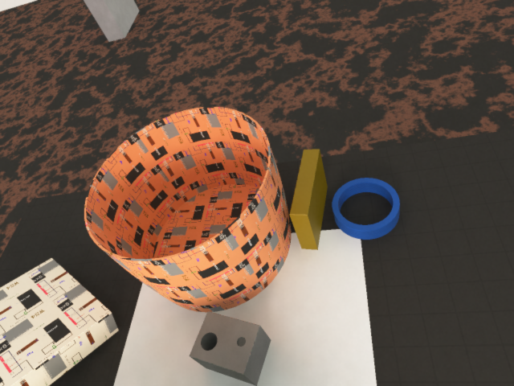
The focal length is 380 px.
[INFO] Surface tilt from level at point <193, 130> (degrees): 89 deg
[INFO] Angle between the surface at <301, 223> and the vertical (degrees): 0 deg
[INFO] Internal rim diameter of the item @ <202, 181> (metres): 0.243 m
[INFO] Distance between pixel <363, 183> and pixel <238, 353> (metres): 0.300 m
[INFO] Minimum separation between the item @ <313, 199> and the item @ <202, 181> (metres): 0.010 m
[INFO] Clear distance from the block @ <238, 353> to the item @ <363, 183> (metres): 0.181 m
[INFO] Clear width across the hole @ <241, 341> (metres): 0.011 m
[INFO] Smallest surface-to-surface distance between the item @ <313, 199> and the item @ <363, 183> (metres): 0.016 m
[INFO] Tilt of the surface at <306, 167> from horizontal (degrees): 0 deg
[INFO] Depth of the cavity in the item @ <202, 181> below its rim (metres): 0.162 m
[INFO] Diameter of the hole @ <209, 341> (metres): 0.021 m
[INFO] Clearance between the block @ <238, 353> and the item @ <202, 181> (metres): 0.016 m
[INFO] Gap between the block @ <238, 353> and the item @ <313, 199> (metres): 0.135 m
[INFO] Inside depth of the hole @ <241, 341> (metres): 0.005 m
